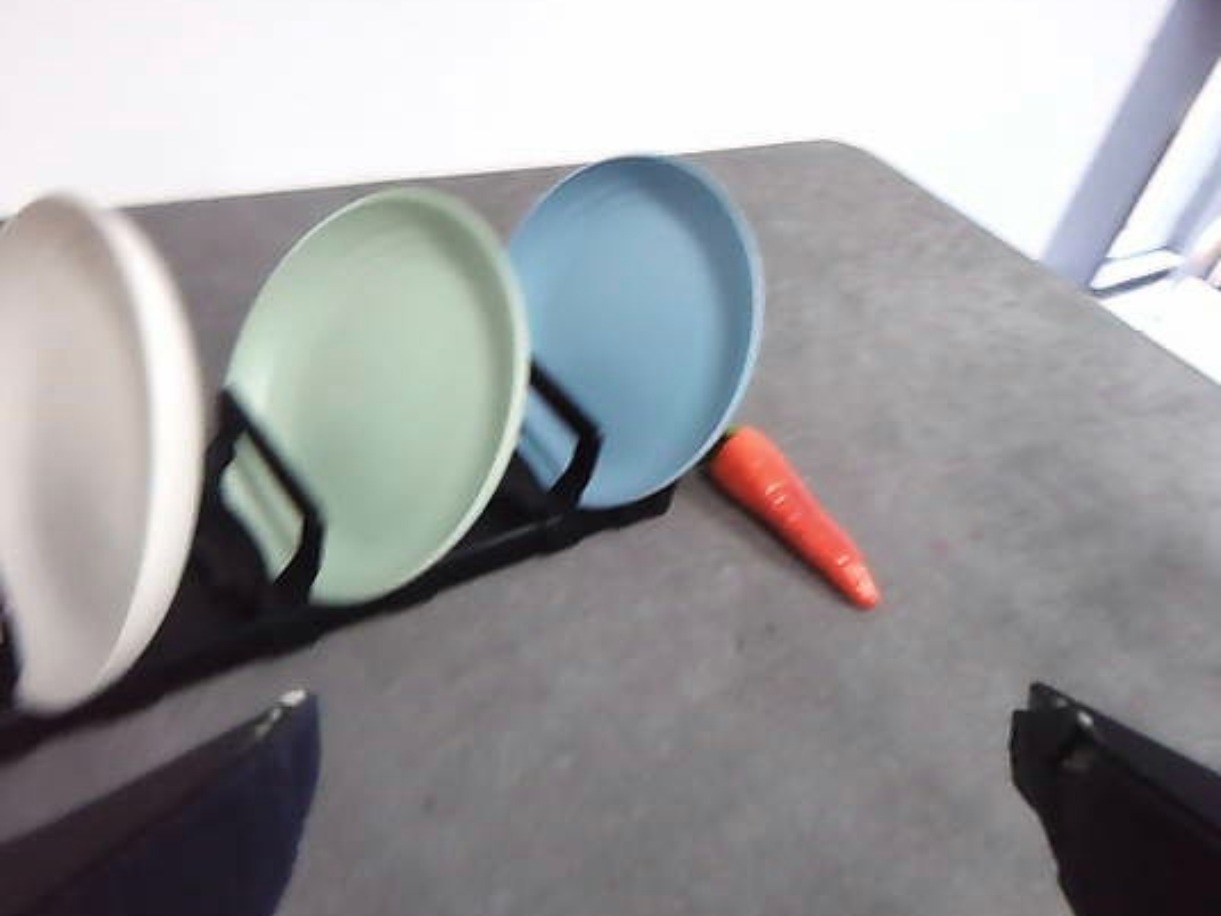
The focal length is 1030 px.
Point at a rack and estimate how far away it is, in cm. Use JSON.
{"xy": [238, 614], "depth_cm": 48.5}
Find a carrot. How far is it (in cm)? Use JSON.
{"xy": [750, 468], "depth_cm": 63.2}
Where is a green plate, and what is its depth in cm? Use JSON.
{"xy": [379, 363], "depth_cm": 53.6}
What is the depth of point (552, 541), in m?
0.576
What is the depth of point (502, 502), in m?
0.583
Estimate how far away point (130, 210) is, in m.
0.717
